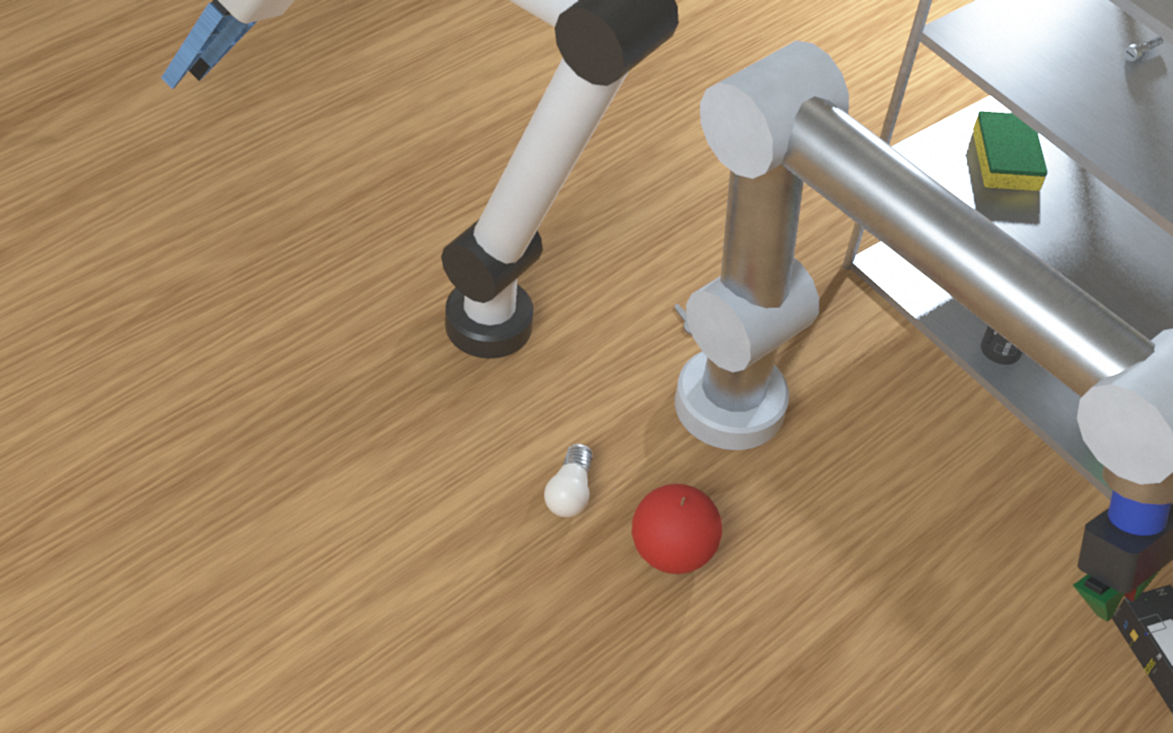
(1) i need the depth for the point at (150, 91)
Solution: 1.88 meters
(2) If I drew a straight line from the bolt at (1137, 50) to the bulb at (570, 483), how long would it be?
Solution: 0.67 meters
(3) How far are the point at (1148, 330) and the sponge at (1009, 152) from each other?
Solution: 0.24 meters
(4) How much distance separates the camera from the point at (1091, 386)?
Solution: 1.22 meters
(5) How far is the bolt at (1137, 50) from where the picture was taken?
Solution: 1.51 meters
